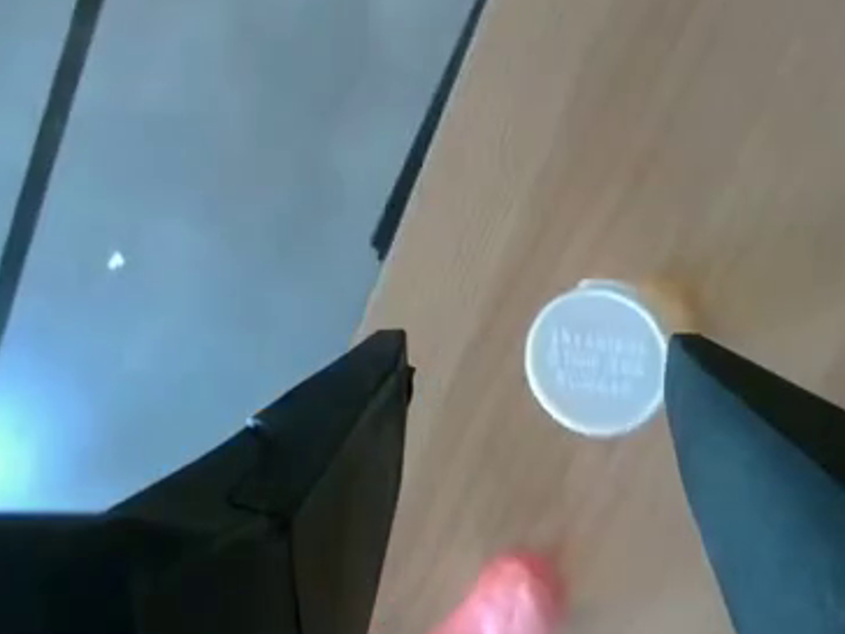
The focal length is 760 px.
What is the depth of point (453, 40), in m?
1.227
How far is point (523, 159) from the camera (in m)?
0.198
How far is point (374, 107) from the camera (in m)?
1.287
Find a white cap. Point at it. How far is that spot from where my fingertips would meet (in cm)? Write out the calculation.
Where the fingertips would meet: at (553, 370), depth ≈ 11.0 cm
White cap: at (600, 365), depth ≈ 13.1 cm
Forward = object depth − fingertip depth = 13.1 − 11.0 = 2.1 cm
Right of the fingertips ≈ 1.0 cm
Down from the fingertips ≈ 0.3 cm
Total distance = √(forward² + right² + down²) = √(2.1² + 1.0² + 0.3²) = 2.3 cm
